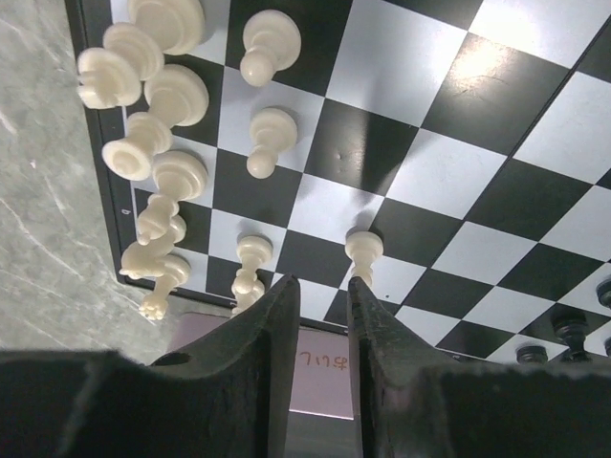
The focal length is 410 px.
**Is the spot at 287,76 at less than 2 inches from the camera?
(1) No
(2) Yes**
(1)

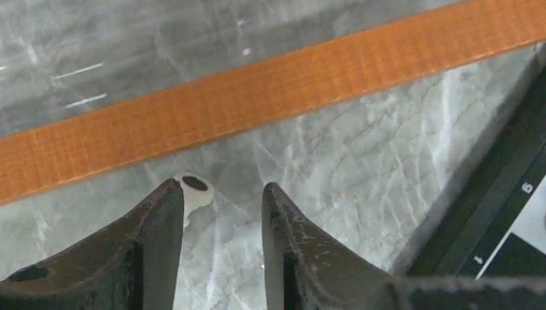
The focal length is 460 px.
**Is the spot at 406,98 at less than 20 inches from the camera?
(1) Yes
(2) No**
(1)

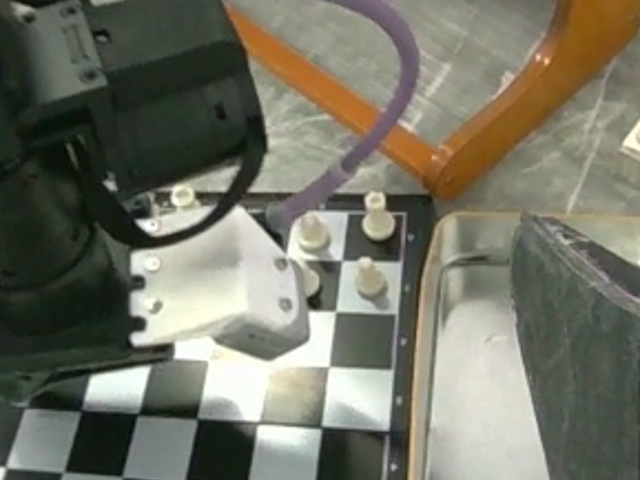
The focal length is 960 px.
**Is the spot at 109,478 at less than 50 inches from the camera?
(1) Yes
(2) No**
(1)

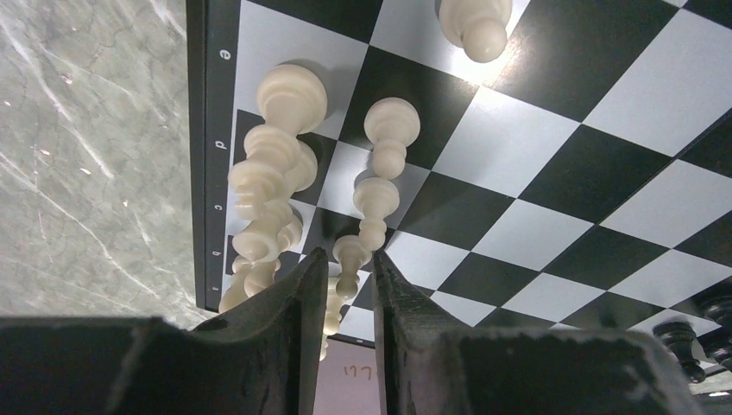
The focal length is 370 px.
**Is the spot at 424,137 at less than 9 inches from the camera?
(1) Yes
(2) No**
(1)

